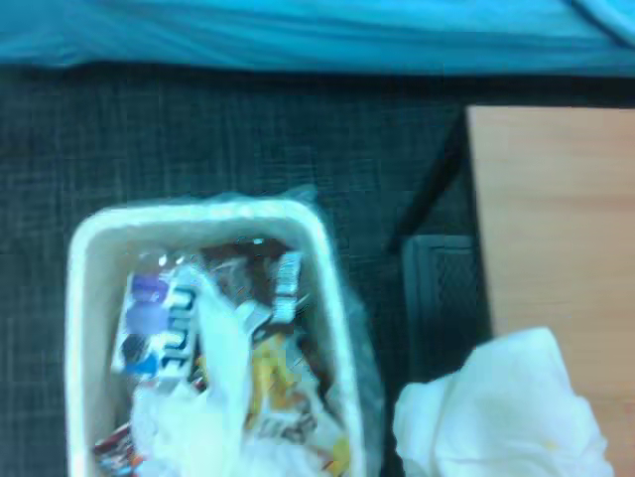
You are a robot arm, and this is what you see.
Query: Depth ordering question: the point at <58, 76> in front of the point at <2, 449> relative to the camera? Reply YES or NO.
Result: NO.
Query: Where along the depth axis is the point at <429, 136>, counting from the camera?
Result: 114.1 cm.
Query: Guess how far the point at <225, 180> is from the lens.
Result: 108.5 cm.
Query: I'd like to know the distance between the point at <429, 136> and the point at <2, 449>.
Result: 90.9 cm.
